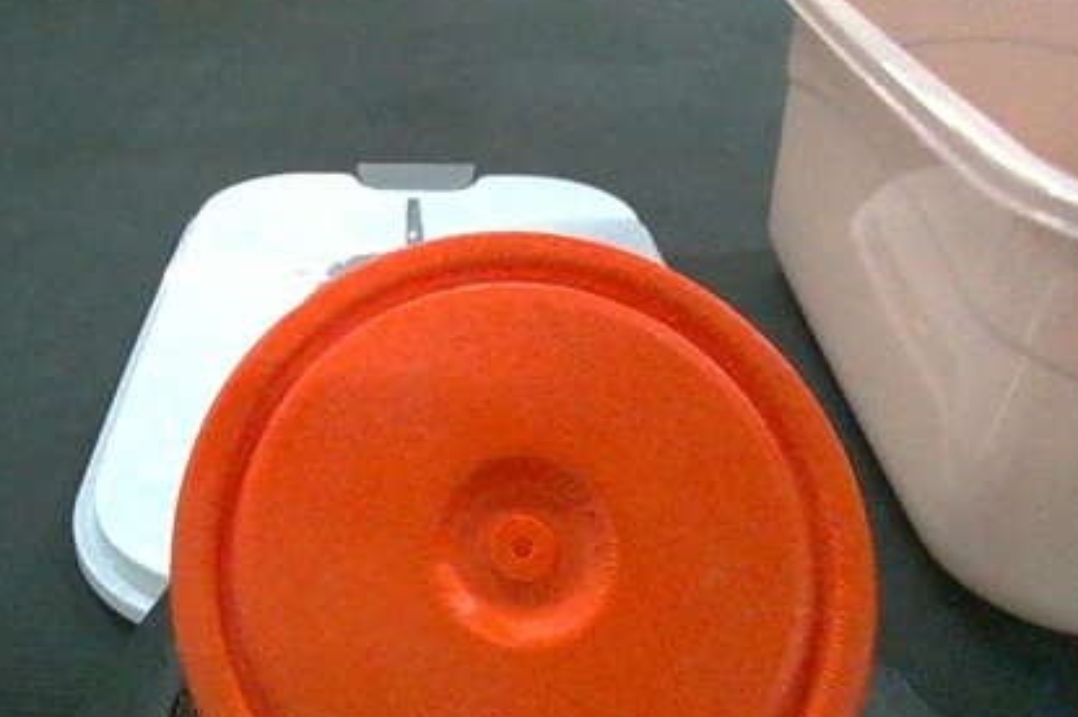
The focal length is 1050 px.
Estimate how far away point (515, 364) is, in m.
0.07
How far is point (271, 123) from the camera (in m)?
0.72
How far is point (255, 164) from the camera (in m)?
0.66
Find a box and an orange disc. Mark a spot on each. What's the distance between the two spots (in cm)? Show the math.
Box: at (985, 198), depth ≈ 27.0 cm
Orange disc: at (526, 557), depth ≈ 6.8 cm
Difference in the image plane ≈ 15.6 cm
Depth difference = 27.0 − 6.8 = 20.2 cm
Total distance = √(difference in the image plane² + depth difference²) = √(15.6² + 20.2²) = 25.5 cm
